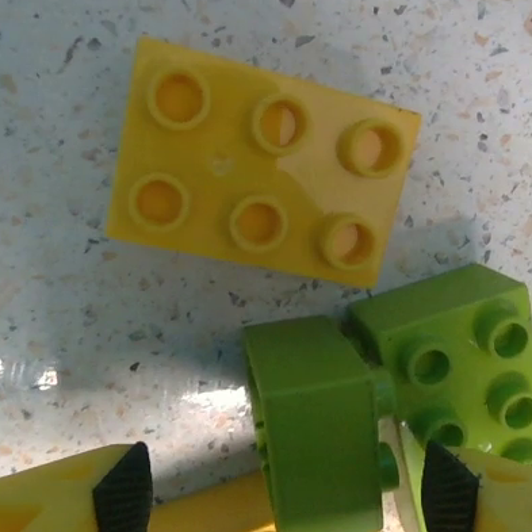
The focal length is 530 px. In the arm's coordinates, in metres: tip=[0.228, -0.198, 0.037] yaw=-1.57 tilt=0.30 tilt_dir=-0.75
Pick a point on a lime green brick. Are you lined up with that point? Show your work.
Lime green brick: at (314, 429)
Where the gripper would land: (287, 473)
Error right in the picture ≈ 0.004 m
Error up in the picture ≈ 0.010 m
Picture right, in the arm's axes = (cos(yaw), sin(yaw)) = (cos(-1.57), sin(-1.57)) = (0.001, -1.000)
Picture up, in the arm's axes = (-sin(yaw), cos(yaw)) = (1.000, 0.001)
Move = error right * picture right + error up * picture up = 0.004 * (0.001, -1.000) + 0.010 * (1.000, 0.001) = (0.010, -0.004) m
New position = tip + move = (0.228, -0.198) + (0.010, -0.004) = (0.238, -0.202) m
Length of the move = sqrt(0.010^2 + (-0.004)^2) = 0.011 m
Lined up (within 0.02 m)? 0.011 < 0.02, so yes
